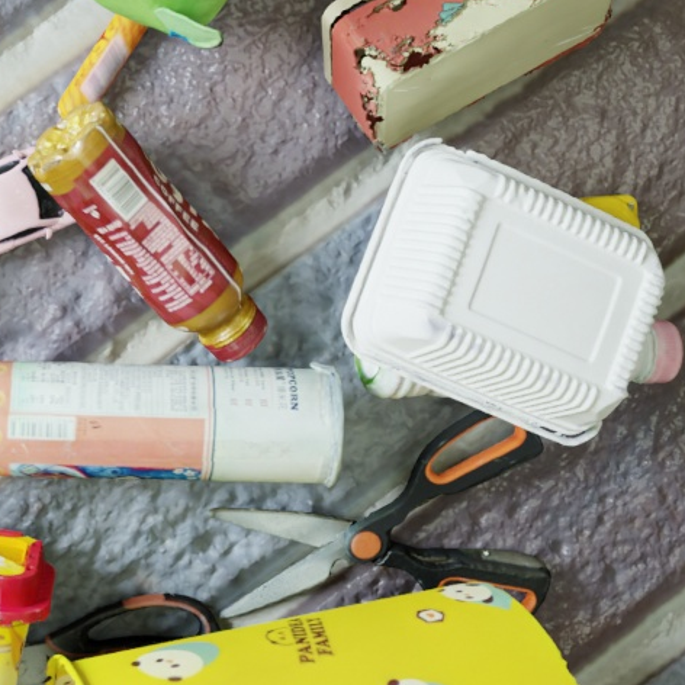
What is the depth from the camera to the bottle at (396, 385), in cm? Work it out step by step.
Edges: (366, 387), (683, 350)
Real size parallel to the image plane ≈ 19.6 cm
Size in pixels = √((683 - 366)² + (387 - 350)²) = 319 px
Focal length ≈ 1330 px
Depth = focal length × real size / size in pixels = 1330 × 19.6 / 319 = 81.7 cm
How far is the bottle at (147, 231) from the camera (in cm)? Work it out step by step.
Edges: (53, 126), (254, 349)
Real size parallel to the image plane ≈ 17.5 cm
Size in pixels = √((254 - 53)² + (349 - 126)²) = 300 px
Depth = focal length × real size / size in pixels = 1330 × 17.5 / 300 = 77.6 cm
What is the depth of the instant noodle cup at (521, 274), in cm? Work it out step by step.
Edges: (367, 243), (654, 357)
Real size parallel to the image plane ≈ 17.4 cm
Size in pixels = √((654 - 367)² + (357 - 243)²) = 309 px
Depth = focal length × real size / size in pixels = 1330 × 17.4 / 309 = 74.9 cm
